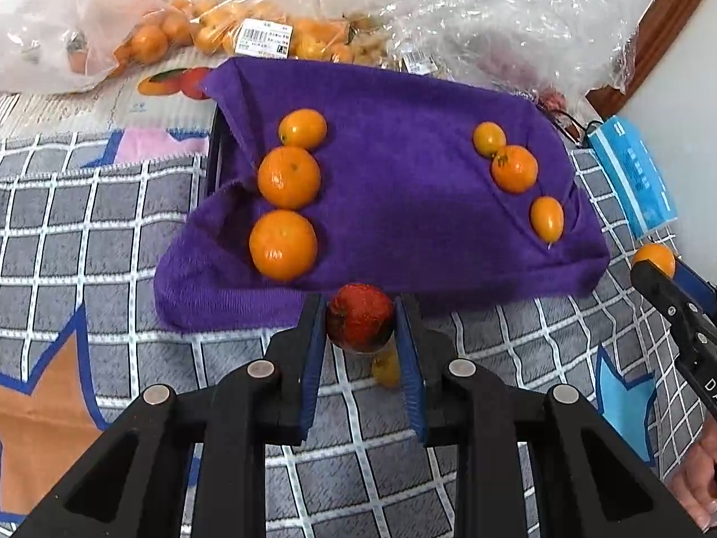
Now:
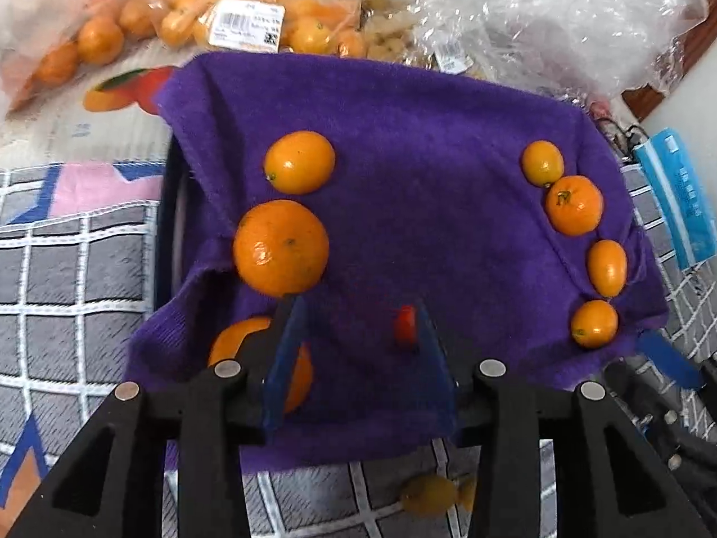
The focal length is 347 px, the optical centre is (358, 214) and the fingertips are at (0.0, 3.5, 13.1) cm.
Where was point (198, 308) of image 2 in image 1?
[228, 209]
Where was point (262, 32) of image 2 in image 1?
[275, 44]
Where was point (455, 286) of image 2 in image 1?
[416, 218]
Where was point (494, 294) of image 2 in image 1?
[449, 229]
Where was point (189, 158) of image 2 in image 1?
[228, 120]
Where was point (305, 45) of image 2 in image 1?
[307, 54]
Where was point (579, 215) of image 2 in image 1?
[517, 174]
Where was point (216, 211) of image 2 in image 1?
[245, 154]
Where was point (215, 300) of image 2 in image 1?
[241, 210]
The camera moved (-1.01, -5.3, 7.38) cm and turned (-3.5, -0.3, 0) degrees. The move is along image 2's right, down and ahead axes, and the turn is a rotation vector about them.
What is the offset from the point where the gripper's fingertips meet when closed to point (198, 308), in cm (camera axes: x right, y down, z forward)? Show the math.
Same point in image 1: (228, 209)
Lens distortion: too large to triangulate
Depth by eye ~ 12.1 cm
Right of the camera ~ -6.2 cm
Down from the camera ~ 3.6 cm
Offset = (right, down, depth) - fingertips = (-6.2, 3.6, 12.1) - (0.0, 3.5, 13.1) = (-6.2, 0.1, -1.0) cm
Would closing now pinch that exact spot? no
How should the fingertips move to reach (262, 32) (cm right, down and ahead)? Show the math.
Same point in image 1: (275, 44)
Lens distortion: too large to triangulate
Depth by eye ~ 20.8 cm
Right of the camera ~ -6.6 cm
Down from the camera ~ -12.5 cm
Offset = (right, down, depth) - fingertips = (-6.6, -12.5, 20.8) - (0.0, 3.5, 13.1) = (-6.6, -16.0, 7.7) cm
Would closing now pinch that exact spot? no
